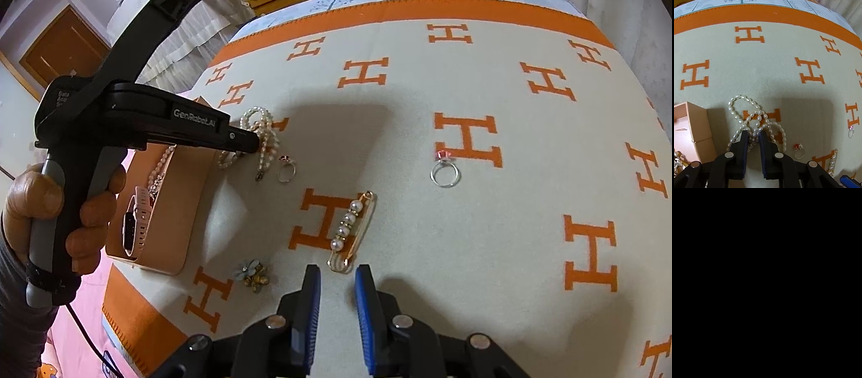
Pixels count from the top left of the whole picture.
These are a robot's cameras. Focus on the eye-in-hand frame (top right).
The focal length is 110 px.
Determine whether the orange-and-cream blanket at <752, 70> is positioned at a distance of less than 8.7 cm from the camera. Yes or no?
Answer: No.
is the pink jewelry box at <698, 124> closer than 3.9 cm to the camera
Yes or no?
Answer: No.
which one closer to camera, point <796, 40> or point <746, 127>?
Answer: Point <746, 127>.
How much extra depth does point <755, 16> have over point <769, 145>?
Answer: 9.1 cm.
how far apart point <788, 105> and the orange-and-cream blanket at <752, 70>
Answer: 6.5 cm.
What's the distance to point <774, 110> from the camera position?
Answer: 13.6 cm.
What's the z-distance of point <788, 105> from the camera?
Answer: 14.1 cm.
